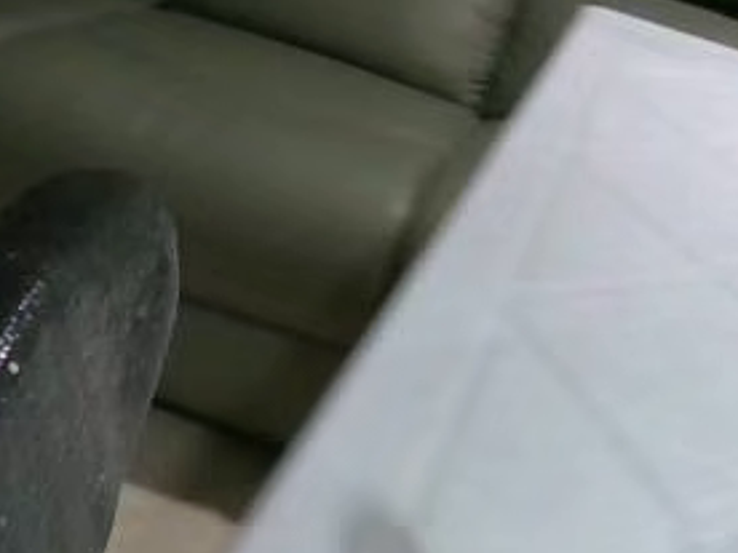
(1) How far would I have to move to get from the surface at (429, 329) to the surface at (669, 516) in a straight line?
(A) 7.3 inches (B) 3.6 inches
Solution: (B)
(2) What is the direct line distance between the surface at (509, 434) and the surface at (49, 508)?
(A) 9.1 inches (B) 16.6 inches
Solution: (A)
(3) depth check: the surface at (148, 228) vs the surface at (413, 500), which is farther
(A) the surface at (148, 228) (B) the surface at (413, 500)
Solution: (B)
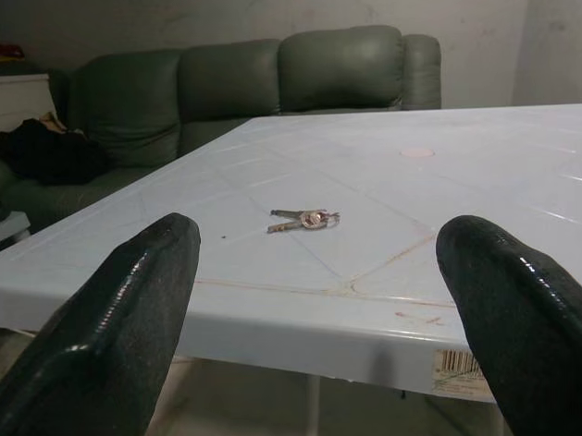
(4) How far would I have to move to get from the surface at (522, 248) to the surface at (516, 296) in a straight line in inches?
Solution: 0.4 inches
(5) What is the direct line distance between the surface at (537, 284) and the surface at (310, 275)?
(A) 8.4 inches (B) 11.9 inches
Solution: (A)
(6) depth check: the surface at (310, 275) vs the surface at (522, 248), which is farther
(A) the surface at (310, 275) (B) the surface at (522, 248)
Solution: (A)
